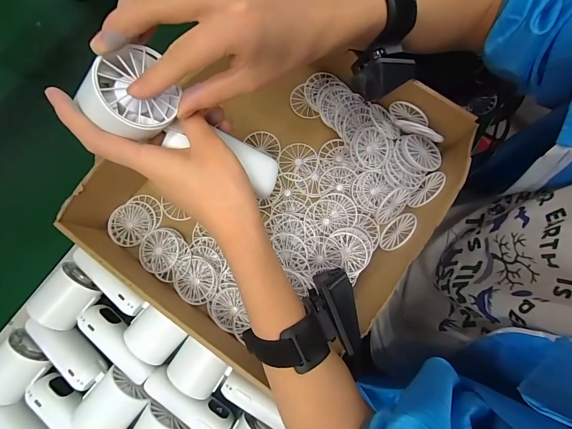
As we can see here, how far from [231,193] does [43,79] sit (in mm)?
433

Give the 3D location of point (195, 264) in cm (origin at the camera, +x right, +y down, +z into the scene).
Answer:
(-10.5, 5.8, 35.2)

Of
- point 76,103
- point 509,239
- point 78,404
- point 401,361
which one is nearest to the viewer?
point 76,103

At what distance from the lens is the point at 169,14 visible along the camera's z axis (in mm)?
172

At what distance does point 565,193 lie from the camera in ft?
0.74

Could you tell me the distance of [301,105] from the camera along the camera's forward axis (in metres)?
0.40

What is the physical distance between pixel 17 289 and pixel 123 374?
0.66m

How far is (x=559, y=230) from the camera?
0.21m

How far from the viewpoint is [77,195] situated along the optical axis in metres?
0.31

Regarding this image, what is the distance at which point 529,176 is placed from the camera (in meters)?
0.25

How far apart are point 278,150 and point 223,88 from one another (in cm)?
19.3

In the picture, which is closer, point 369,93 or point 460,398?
point 460,398

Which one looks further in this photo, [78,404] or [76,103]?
[78,404]

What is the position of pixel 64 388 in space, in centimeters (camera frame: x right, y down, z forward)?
(-23.7, 18.6, 32.6)

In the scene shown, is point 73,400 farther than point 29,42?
No

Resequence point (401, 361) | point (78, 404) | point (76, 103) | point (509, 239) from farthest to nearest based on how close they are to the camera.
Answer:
1. point (401, 361)
2. point (78, 404)
3. point (509, 239)
4. point (76, 103)

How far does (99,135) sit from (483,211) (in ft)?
1.20

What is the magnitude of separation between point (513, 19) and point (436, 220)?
186 mm

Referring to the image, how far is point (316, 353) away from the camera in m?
0.23

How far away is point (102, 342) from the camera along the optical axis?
1.057ft

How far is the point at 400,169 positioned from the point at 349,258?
4.92 inches

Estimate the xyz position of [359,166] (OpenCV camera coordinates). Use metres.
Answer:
(0.089, -0.058, 0.371)

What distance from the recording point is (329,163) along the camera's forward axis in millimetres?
383
